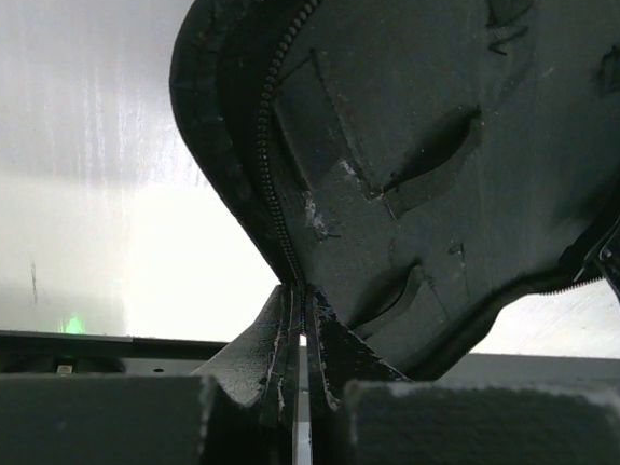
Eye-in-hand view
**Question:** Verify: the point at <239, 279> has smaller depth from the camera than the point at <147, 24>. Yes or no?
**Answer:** No

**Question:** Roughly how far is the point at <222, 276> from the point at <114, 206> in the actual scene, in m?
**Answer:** 0.063 m

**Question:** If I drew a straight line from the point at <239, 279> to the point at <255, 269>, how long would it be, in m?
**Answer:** 0.011 m

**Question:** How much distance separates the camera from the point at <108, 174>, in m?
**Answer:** 0.167 m

